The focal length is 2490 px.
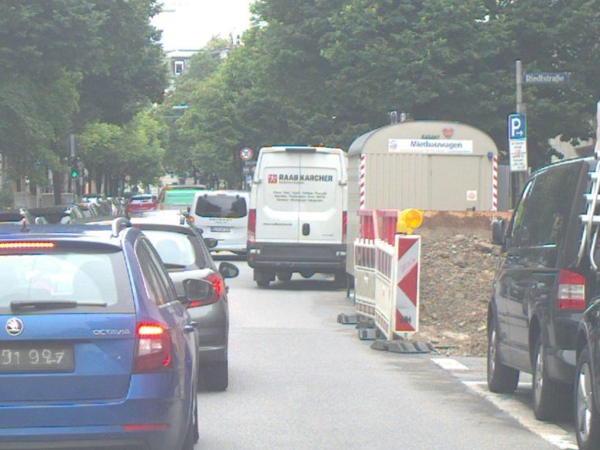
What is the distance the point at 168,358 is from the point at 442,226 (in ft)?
62.3

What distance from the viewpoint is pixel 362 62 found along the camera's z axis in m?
51.3

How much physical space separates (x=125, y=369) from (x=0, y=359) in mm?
621

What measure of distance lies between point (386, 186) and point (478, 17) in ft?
44.1

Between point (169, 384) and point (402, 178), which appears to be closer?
point (169, 384)

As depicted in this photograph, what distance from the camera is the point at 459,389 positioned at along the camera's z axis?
21.7m

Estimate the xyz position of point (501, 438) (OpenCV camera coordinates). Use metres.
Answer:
(1.35, 1.43, 16.88)

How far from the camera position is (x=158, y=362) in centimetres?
1237

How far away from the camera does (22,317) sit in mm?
12283

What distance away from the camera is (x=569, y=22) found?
173 feet

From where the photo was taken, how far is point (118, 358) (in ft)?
40.4

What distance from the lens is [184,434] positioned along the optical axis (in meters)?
12.4

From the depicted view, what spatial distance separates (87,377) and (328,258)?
34.3 m

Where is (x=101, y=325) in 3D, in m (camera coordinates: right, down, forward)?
(-0.98, 0.49, 12.30)

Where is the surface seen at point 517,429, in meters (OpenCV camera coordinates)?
(1.52, 1.42, 17.55)

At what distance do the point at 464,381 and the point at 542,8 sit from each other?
1212 inches

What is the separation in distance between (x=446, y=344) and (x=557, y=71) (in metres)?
26.1

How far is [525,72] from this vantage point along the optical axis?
52570mm

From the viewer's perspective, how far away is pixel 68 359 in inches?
484
